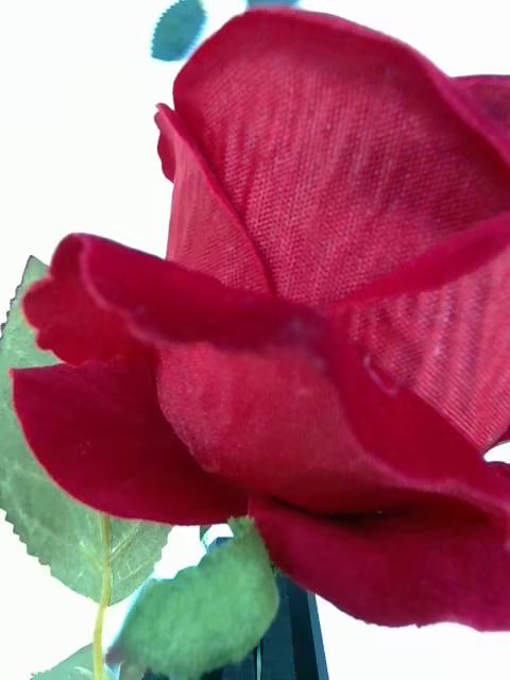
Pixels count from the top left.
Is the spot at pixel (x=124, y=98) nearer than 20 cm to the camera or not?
no
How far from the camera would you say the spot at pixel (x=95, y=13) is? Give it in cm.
26.8 cm
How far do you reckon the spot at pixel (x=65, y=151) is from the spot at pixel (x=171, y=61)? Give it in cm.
9.3 cm
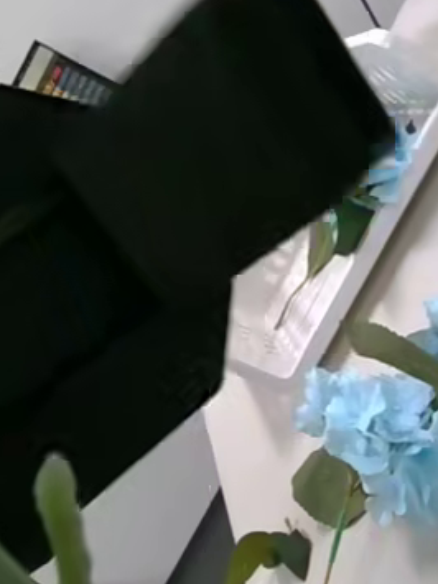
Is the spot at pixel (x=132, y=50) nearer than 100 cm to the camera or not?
no
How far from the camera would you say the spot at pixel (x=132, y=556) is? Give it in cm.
288.0 cm
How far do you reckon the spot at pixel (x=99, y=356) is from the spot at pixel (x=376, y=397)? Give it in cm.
38.2 cm
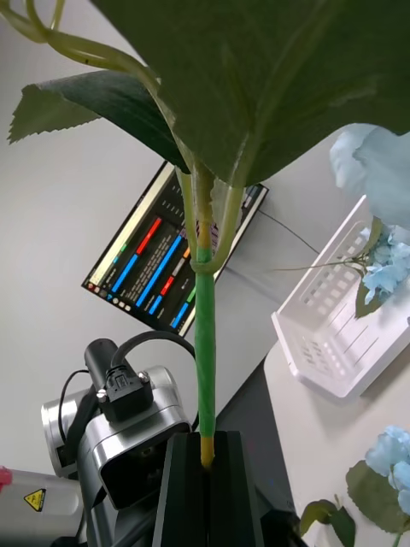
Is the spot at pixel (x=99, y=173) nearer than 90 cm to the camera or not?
no
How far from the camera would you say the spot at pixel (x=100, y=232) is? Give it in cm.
226.5 cm
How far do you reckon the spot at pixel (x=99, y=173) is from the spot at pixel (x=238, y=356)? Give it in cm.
170.5 cm
